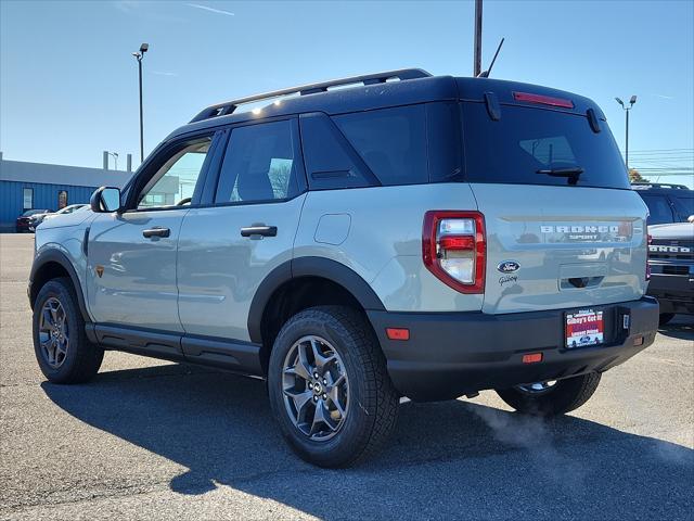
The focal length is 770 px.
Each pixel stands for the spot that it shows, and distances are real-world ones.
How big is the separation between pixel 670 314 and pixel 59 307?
7.47 metres

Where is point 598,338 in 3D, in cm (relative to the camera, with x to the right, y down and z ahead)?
(134, 41, 410)

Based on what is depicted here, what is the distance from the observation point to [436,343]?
143 inches

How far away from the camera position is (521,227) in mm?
3797

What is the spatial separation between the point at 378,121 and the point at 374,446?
5.65 ft

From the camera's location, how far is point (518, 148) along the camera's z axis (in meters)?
4.04

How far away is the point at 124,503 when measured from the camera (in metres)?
3.54

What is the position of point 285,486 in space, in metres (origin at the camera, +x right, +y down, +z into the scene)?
(-0.30, 1.12, 3.81)

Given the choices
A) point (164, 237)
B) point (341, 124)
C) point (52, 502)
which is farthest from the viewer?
point (164, 237)

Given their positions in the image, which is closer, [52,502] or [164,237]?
[52,502]

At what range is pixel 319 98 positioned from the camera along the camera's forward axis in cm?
449

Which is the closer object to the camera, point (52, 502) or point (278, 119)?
point (52, 502)

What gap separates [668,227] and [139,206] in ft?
22.6

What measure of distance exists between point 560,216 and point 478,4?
12.8 m

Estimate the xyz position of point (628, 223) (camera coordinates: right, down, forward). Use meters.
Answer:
(1.61, -0.21, 4.39)

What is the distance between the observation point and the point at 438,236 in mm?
3623

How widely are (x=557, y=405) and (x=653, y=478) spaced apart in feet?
3.87

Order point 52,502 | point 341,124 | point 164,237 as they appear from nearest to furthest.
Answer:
point 52,502
point 341,124
point 164,237

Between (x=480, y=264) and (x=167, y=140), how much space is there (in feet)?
9.25

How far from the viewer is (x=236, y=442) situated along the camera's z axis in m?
4.56

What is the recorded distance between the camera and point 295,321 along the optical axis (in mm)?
4254

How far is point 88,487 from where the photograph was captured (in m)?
3.73
